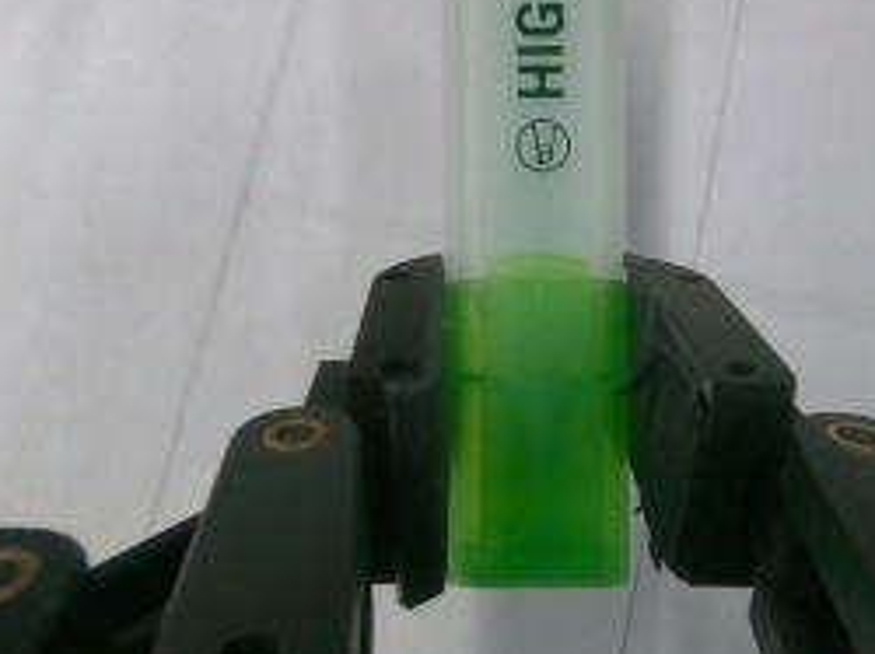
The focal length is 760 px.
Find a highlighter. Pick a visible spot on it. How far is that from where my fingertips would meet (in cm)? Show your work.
Where the fingertips would meet: pixel (516, 362), depth ≈ 10.8 cm
Highlighter: pixel (544, 410), depth ≈ 9.0 cm
Ahead = object depth - fingertip depth = 9.0 - 10.8 = -1.8 cm
Right of the fingertips ≈ 0.3 cm
Down from the fingertips ≈ 0.6 cm
Distance = sqrt(ahead^2 + right^2 + down^2) = sqrt((-1.8)^2 + 0.3^2 + 0.6^2) = 1.9 cm
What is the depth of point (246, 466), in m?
0.071
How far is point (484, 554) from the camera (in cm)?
9.1
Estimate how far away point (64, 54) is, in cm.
16.3
